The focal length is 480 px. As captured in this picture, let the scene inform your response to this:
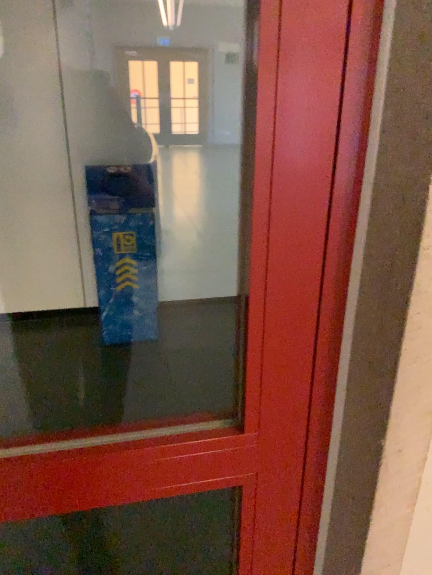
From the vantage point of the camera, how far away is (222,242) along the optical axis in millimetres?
3492

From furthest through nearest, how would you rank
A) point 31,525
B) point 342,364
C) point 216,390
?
point 216,390
point 31,525
point 342,364

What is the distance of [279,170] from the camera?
20.9 inches

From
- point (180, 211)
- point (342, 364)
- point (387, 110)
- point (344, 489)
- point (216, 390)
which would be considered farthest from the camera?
point (180, 211)

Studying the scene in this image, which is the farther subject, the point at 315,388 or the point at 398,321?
the point at 315,388

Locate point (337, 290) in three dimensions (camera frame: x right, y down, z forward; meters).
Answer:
(0.15, 0.01, 0.60)

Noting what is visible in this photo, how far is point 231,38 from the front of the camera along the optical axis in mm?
2963

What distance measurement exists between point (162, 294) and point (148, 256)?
1.38m

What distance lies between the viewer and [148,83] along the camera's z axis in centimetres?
294

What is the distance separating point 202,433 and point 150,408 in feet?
6.21

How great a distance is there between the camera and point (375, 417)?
2.04 ft

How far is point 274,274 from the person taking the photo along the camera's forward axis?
58cm

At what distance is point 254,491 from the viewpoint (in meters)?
0.71

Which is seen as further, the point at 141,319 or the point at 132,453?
the point at 141,319

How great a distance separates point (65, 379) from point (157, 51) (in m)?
2.00

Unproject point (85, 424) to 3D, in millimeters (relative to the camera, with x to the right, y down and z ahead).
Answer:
(-634, 702, 2354)

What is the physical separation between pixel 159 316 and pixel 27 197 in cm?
229

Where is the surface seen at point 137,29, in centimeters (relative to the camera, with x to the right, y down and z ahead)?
(-45, -147, 281)

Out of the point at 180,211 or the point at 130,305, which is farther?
the point at 180,211

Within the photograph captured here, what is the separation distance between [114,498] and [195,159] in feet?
9.06

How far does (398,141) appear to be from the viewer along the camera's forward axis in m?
0.51

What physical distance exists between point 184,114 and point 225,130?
29 cm

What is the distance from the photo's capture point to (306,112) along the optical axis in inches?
20.1
